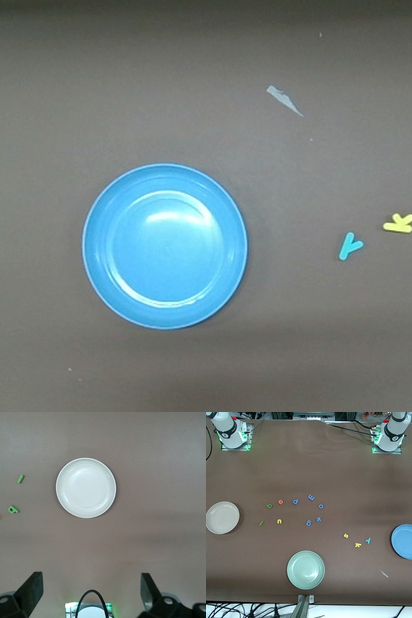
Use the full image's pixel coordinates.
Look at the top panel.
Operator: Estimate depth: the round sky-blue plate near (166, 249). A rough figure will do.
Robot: Depth: 58 centimetres.
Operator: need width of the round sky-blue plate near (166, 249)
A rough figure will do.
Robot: Approximately 20 centimetres.
